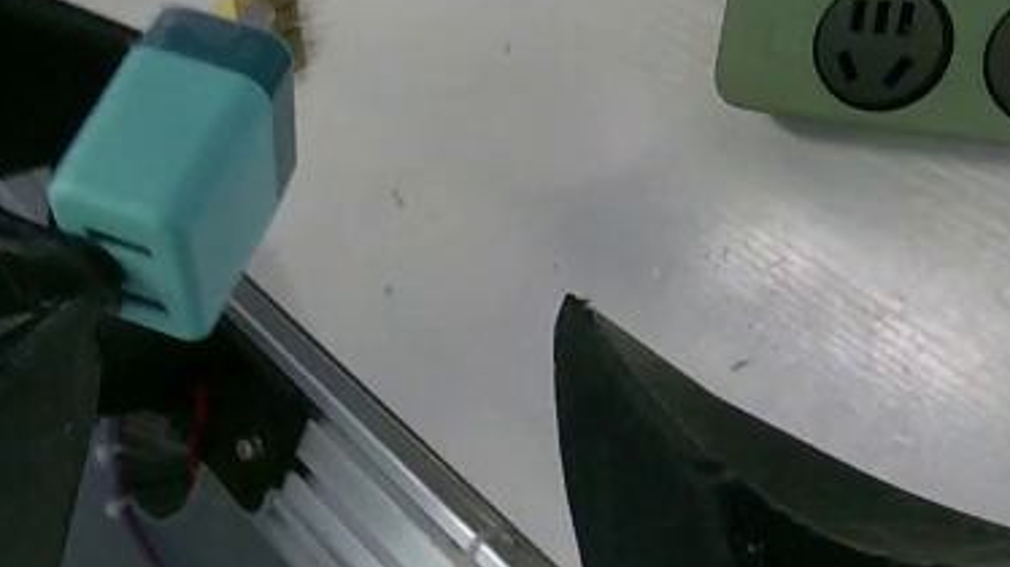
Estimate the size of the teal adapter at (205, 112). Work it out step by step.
Actual size ≈ 4.7 cm
Edges: (123, 271), (250, 27)
Apparent size = √((250 - 123)² + (271 - 27)²) = 275 px
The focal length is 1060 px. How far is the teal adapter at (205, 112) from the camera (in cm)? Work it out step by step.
Depth = focal length × actual size / apparent size = 1060 × 4.7 / 275 = 18.1 cm
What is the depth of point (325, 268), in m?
0.497
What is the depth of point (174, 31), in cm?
18.3
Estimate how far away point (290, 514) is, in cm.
51.0
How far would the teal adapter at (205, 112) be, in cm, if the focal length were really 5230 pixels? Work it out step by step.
Depth = focal length × actual size / apparent size = 5230 × 4.7 / 275 = 89.4 cm
